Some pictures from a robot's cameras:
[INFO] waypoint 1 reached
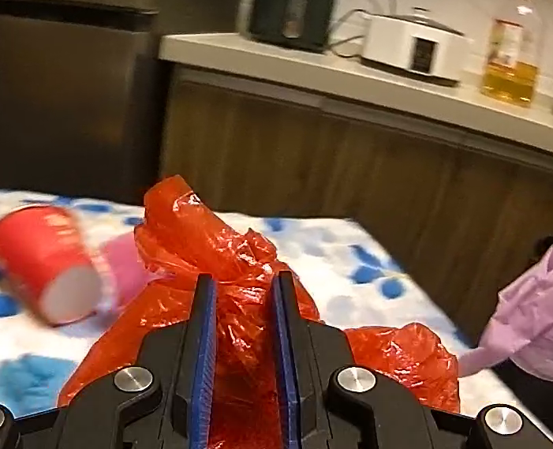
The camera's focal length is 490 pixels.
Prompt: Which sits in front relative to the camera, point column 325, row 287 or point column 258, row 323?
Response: point column 258, row 323

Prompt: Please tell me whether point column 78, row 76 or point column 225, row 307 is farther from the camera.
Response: point column 78, row 76

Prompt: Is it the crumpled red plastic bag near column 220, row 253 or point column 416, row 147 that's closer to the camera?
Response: the crumpled red plastic bag near column 220, row 253

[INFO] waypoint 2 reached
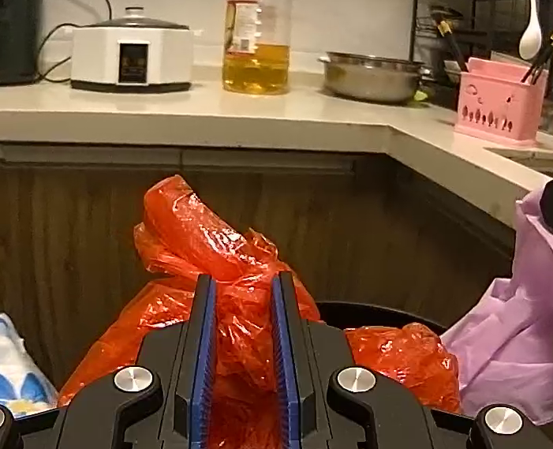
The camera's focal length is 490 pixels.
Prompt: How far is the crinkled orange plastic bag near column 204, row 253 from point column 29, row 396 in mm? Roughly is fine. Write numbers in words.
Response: three hundred one millimetres

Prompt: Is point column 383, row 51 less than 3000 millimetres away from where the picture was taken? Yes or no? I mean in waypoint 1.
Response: yes

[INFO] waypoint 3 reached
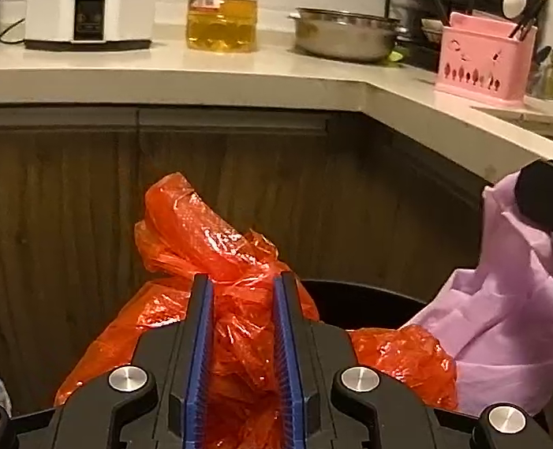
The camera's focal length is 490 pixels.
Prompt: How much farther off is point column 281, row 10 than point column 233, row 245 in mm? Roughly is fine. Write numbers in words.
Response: one thousand twenty-four millimetres

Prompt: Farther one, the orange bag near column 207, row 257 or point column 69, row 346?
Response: point column 69, row 346

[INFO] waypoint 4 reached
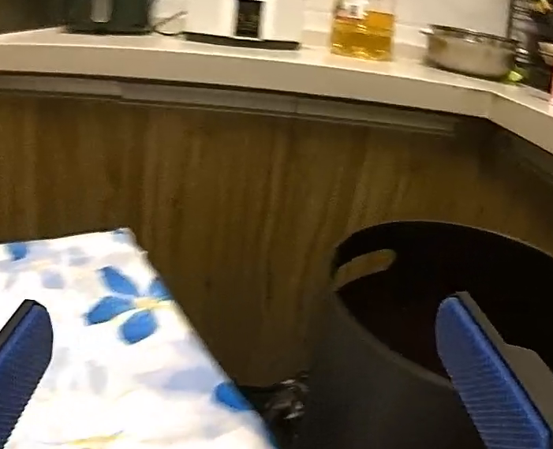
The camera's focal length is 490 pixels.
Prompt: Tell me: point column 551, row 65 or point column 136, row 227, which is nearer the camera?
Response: point column 136, row 227

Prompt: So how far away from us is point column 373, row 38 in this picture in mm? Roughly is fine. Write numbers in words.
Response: one thousand thirty-nine millimetres

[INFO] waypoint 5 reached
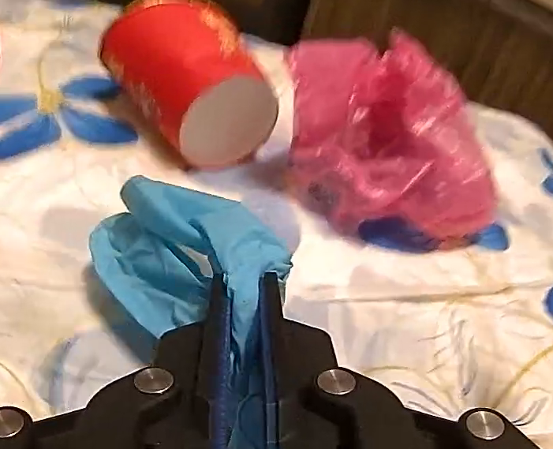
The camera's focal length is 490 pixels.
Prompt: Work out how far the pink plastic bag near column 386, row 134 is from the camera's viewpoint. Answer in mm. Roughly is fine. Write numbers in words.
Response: two hundred seventeen millimetres

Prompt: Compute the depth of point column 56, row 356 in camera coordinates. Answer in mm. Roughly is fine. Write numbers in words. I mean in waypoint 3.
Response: seven hundred eighty-two millimetres

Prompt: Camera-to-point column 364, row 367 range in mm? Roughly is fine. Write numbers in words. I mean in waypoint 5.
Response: one hundred sixty-three millimetres

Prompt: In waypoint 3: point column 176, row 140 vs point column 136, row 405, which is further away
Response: point column 176, row 140

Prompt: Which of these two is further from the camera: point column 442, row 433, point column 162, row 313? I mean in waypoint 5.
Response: point column 162, row 313

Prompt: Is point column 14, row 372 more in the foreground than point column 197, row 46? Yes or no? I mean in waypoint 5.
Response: yes

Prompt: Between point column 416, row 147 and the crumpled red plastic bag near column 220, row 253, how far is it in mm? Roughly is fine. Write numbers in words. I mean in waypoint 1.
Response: eight hundred forty-five millimetres

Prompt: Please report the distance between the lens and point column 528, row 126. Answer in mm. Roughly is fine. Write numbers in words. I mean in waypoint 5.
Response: four hundred sixty-five millimetres

